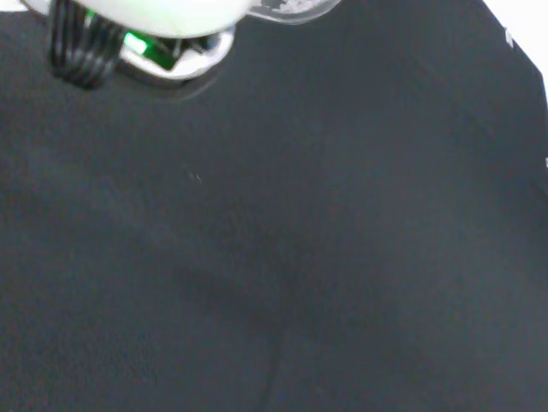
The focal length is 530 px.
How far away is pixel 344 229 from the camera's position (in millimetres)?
454

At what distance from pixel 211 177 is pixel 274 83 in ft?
0.43

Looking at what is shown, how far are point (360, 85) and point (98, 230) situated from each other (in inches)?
13.63

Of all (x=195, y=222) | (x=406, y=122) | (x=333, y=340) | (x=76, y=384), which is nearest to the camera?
(x=76, y=384)

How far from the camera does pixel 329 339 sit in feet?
1.30

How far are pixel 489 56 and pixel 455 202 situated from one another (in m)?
0.37

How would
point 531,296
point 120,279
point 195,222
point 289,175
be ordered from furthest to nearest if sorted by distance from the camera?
point 531,296
point 289,175
point 195,222
point 120,279

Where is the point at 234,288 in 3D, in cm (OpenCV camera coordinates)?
(-2.6, 5.5, 35.4)

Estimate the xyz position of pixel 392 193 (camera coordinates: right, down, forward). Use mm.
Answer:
(117, -12, 524)

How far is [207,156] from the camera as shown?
380mm

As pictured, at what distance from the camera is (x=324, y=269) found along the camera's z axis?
0.42 m

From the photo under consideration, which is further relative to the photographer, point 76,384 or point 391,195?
point 391,195

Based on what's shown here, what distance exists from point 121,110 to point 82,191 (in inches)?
2.61

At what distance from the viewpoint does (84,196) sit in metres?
0.31

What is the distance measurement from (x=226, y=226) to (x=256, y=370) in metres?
0.10

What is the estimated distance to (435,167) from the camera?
60.2 cm

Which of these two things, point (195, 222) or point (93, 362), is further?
point (195, 222)

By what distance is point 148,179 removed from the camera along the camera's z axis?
339 mm

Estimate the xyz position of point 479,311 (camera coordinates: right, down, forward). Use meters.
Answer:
(0.214, 0.110, 0.554)

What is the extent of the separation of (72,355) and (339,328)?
0.20 m

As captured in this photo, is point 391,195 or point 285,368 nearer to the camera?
point 285,368

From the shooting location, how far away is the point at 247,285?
0.36 meters

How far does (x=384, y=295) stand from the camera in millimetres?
458
